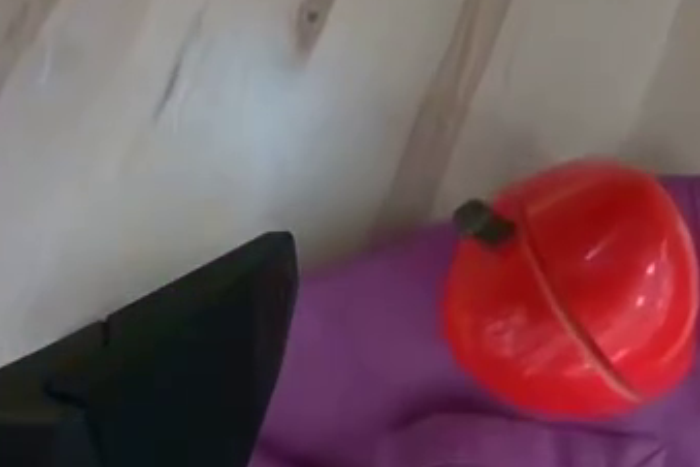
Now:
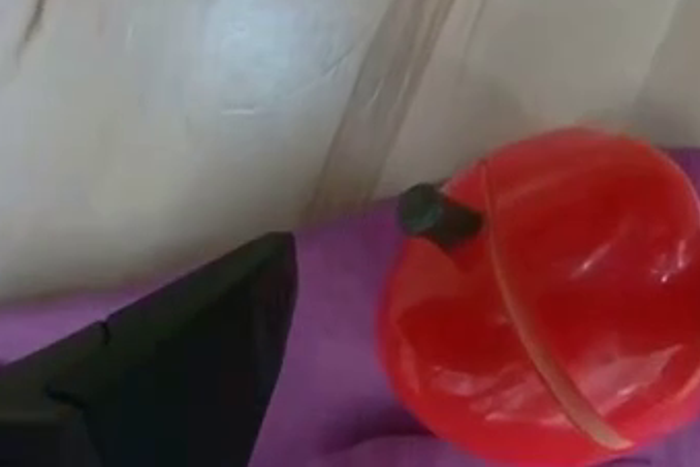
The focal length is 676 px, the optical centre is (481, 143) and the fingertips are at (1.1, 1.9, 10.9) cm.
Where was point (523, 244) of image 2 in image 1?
[548, 242]
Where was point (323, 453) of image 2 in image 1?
[392, 431]
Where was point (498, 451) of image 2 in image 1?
[533, 399]
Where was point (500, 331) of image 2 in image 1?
[532, 306]
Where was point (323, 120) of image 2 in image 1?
[387, 161]
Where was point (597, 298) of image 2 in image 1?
[602, 282]
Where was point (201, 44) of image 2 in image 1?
[293, 105]
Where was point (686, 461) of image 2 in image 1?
[684, 435]
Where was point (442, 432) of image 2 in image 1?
[491, 388]
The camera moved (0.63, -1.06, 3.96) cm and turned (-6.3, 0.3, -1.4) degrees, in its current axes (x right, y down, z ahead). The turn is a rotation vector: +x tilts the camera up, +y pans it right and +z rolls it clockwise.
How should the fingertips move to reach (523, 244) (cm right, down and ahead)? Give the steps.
In image 1: (548, 242)
Lens distortion: small
Corrected for the turn = (548, 242) rotated by (6.3, -0.3, 1.4) degrees = (542, 168)
Disparity in y = 168 - 244 = -76 px
Pixels from centre = 168 - 143 = 25 px
Depth = (focal length * move down - pixels from centre * move ahead) / disparity = (676 * (-1.06) - 25 * 3.96) / (-76) = (-716.56 - 99) / (-76) = -815.56 / (-76) = 10.7 cm
Right of the camera = (x - centre x) * depth / focal length = (523 - 481) * 10.7 / 676 = 0.7 cm
Down from the camera = (y - centre y) * depth / focal length = (244 - 143) * 10.7 / 676 = 1.6 cm
From the fingertips = (right, down, depth) - fingertips = (0.7, 1.6, 10.7) - (1.1, 1.9, 10.9) = (-0.4, -0.3, -0.2) cm
If I closed now, would that point be between the fingertips? yes
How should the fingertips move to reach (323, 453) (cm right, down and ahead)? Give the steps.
In image 1: (392, 431)
Lens distortion: small
Corrected for the turn = (392, 431) rotated by (6.3, -0.3, 1.4) degrees = (386, 345)
Disparity in y = 345 - 453 = -108 px
Pixels from centre = 345 - 143 = 202 px
Depth = (focal length * move down - pixels from centre * move ahead) / disparity = (676 * (-1.06) - 202 * 3.96) / (-108) = (-716.56 - 799.92) / (-108) = -1516.48 / (-108) = 14.0 cm
Right of the camera = (x - centre x) * depth / focal length = (323 - 481) * 14.0 / 676 = -3.3 cm
Down from the camera = (y - centre y) * depth / focal length = (453 - 143) * 14.0 / 676 = 6.4 cm
From the fingertips = (right, down, depth) - fingertips = (-3.3, 6.4, 14.0) - (1.1, 1.9, 10.9) = (-4.4, 4.5, 3.1) cm
If I closed now, would that point be between the fingertips? no
